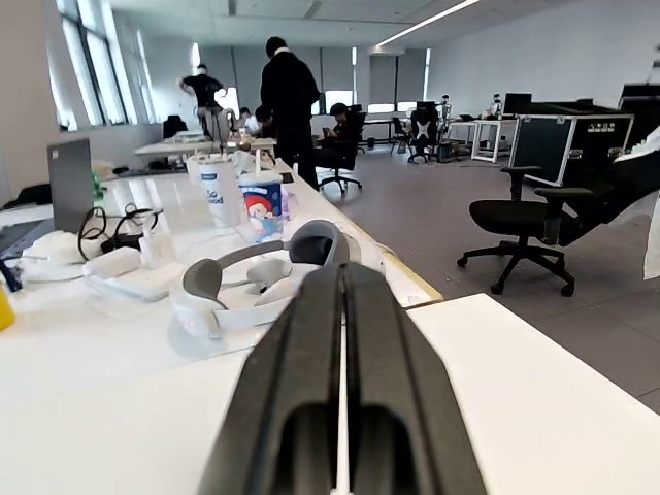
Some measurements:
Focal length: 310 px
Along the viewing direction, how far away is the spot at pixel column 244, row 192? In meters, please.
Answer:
Its depth is about 0.668 m.
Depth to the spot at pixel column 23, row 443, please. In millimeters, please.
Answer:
The camera is 289 mm from the spot at pixel column 23, row 443.
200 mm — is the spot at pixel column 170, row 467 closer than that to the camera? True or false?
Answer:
False
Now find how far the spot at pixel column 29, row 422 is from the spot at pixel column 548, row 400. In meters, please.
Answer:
0.513 m or so.
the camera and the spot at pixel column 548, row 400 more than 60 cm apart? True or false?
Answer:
False
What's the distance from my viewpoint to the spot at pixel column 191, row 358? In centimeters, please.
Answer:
I'd estimate 38.7 cm.
